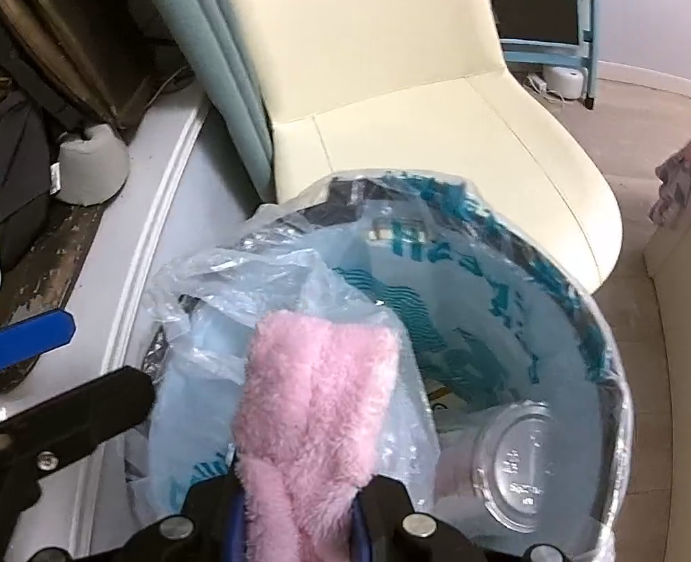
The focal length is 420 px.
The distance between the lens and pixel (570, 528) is 121 millimetres.
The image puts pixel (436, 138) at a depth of 518 millimetres.
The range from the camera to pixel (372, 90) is 572 millimetres.
